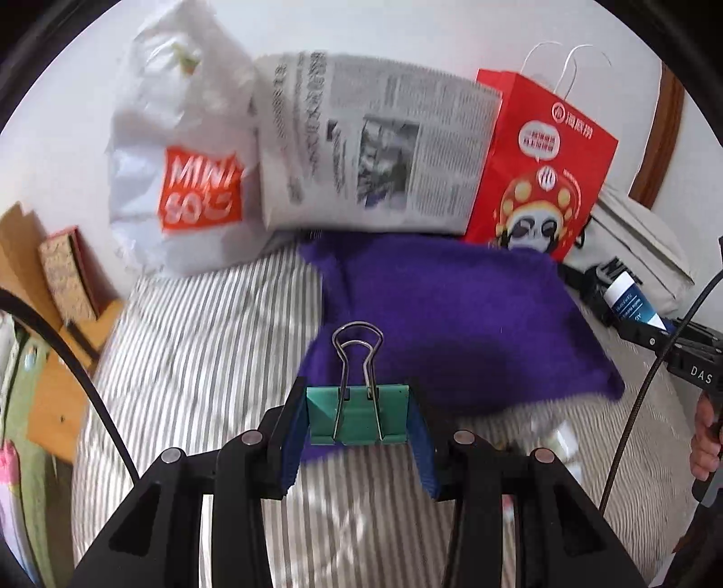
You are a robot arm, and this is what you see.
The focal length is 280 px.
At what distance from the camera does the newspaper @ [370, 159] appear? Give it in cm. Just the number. 25.5
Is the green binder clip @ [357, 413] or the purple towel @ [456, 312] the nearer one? green binder clip
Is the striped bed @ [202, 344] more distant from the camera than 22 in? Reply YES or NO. NO
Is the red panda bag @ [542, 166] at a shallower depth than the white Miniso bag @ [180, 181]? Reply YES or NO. NO
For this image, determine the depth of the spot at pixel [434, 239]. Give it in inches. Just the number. 13.1
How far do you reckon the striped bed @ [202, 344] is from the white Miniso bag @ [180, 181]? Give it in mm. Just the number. 162
